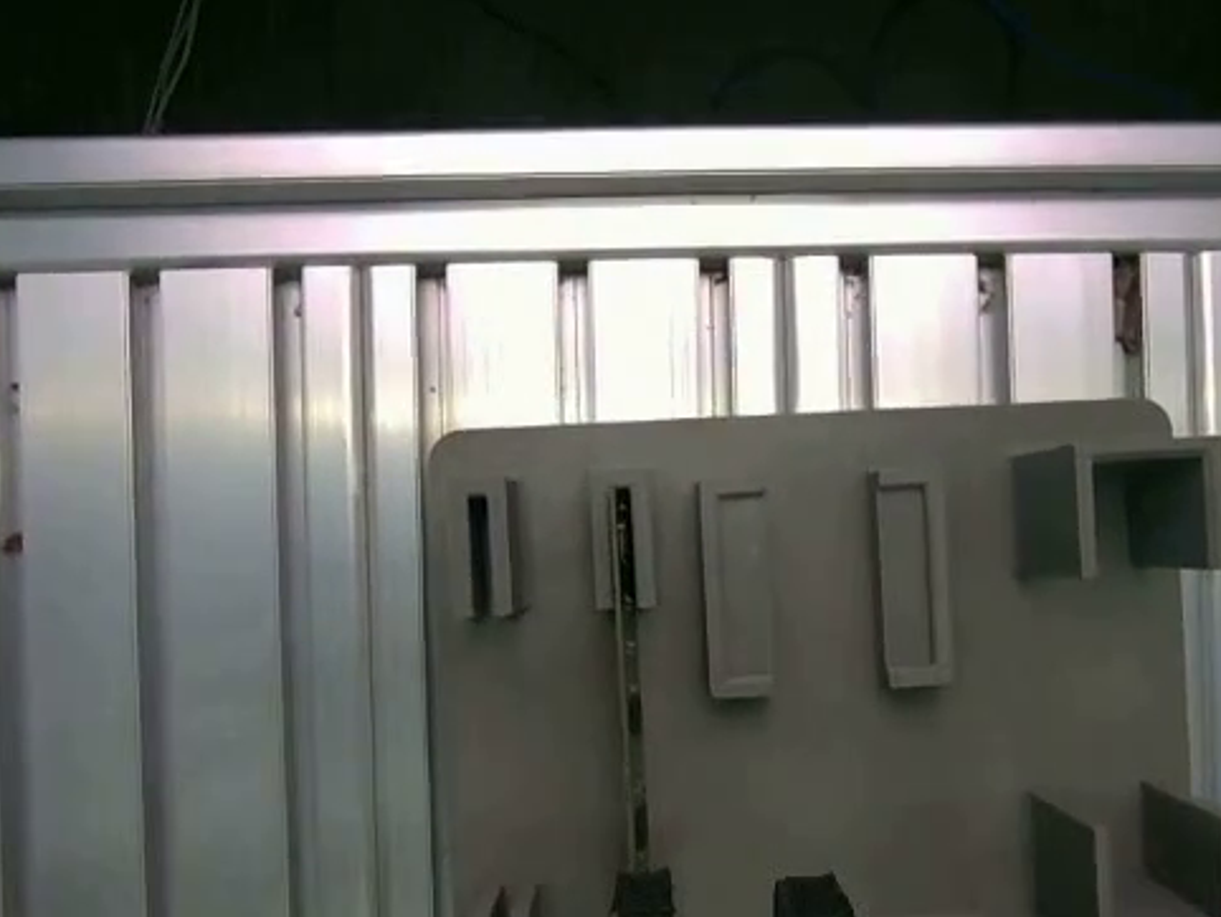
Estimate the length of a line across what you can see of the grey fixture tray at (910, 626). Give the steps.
Real size ≈ 20.8 cm
Opposite edges: (438, 787), (1187, 751)
Size in the image = √((1187 − 438)² + (787 − 751)²) = 750 px
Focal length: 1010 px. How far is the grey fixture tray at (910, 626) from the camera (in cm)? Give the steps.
Depth = focal length × real size ÷ size in the image = 1010 × 20.8 ÷ 750 = 28.0 cm
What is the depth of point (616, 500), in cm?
25.3
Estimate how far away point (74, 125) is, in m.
1.098
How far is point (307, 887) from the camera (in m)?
0.279
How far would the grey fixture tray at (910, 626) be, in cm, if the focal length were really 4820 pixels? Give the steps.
Depth = focal length × real size ÷ size in the image = 4820 × 20.8 ÷ 750 = 133.7 cm
